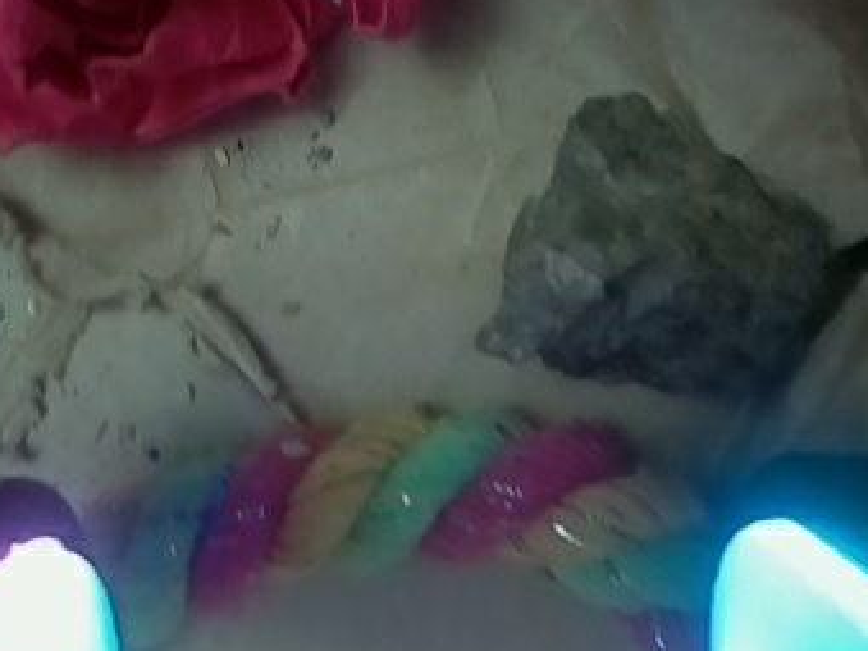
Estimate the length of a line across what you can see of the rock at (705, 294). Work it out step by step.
True size ≈ 3.4 cm
Opposite edges: (526, 205), (806, 345)
Size in pixels = √((806 − 526)² + (345 − 205)²) = 313 px
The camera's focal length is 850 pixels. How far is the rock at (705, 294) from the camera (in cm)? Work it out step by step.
Depth = focal length × true size / size in pixels = 850 × 3.4 / 313 = 9.2 cm
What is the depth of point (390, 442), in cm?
9.8
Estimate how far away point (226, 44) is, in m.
0.094
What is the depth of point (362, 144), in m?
0.113
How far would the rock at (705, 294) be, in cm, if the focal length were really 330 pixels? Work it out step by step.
Depth = focal length × true size / size in pixels = 330 × 3.4 / 313 = 3.6 cm
